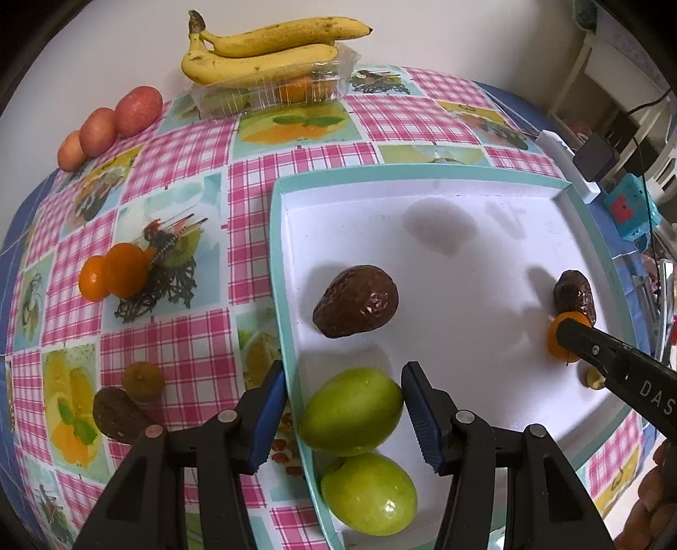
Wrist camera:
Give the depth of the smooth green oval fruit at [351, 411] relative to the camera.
3.7 in, roughly.
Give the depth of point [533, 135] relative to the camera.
10.0 in, roughly.
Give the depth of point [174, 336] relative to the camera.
5.5 in, roughly.
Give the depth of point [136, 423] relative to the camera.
4.0 in, roughly.
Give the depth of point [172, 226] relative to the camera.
6.5 in, roughly.
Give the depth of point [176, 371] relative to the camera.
5.2 in, roughly.
